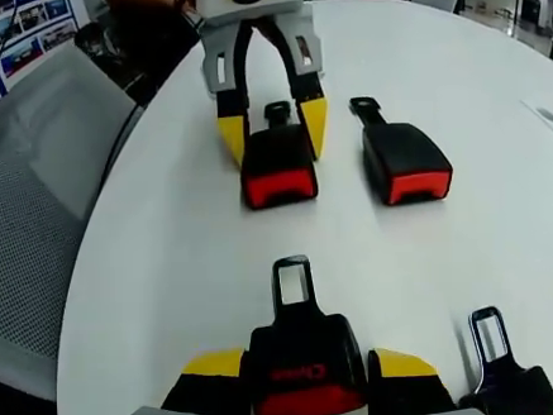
| farther from lens, point [125, 127] or point [329, 113] | point [125, 127] |
| point [211, 176] z-depth | 23.3 centimeters |
| point [208, 261] depth value | 17.3 centimeters |
| point-to-point distance point [271, 134]–point [208, 261] | 10.7 centimeters |
| distance from camera to point [271, 134] | 20.6 centimeters |
| which nearer point [478, 406] or point [90, 327] | point [478, 406] |
| straight-line distance point [125, 127] to point [90, 327] | 34.0 centimeters |
